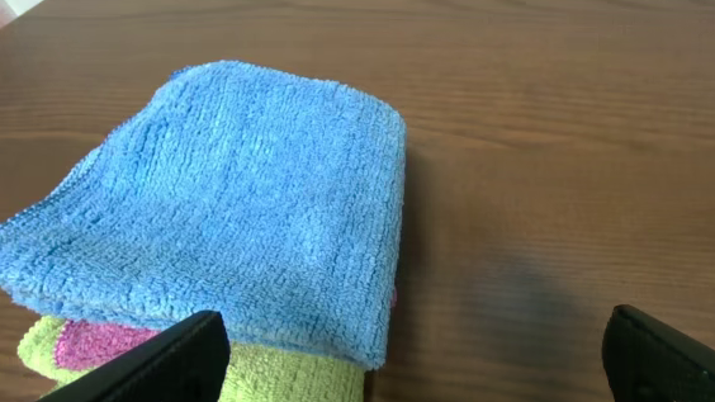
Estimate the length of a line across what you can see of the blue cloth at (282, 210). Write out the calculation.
True span ≈ 13.3 cm
Edges: (69, 176), (399, 230)
Span in pixels = √((399 - 69)² + (230 - 176)²) = 334 px
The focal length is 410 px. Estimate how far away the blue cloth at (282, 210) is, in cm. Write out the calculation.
Depth = focal length · true span / span in pixels = 410 · 13.3 / 334 = 16.3 cm
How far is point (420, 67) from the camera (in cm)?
38.6
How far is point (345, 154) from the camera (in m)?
0.188
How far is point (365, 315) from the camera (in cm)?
15.3
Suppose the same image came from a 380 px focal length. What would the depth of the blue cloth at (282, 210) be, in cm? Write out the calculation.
Depth = focal length · true span / span in pixels = 380 · 13.3 / 334 = 15.1 cm
